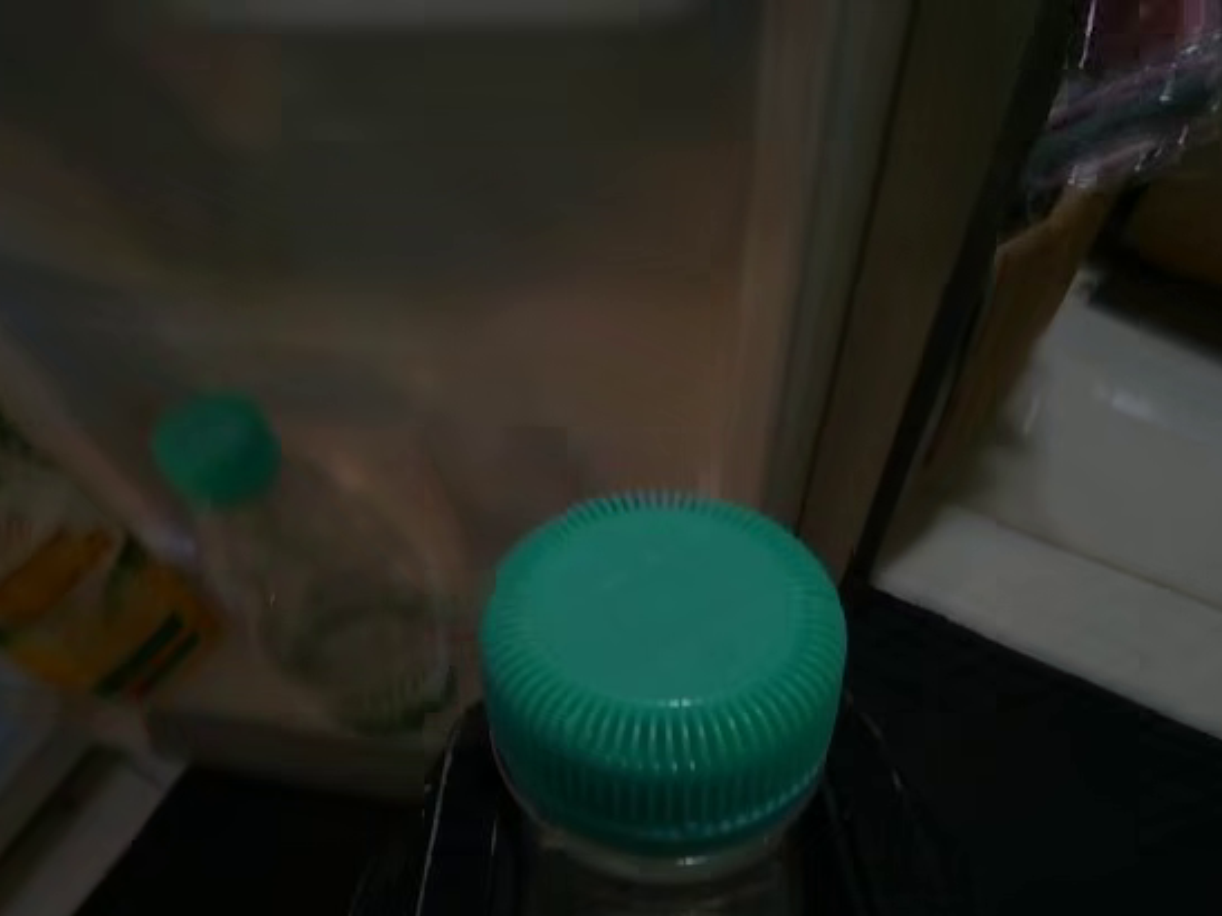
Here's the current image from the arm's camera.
(1) How broad is the green cap near (664, 635) in millimetres?
Solution: The true width of the green cap near (664, 635) is 28 mm.
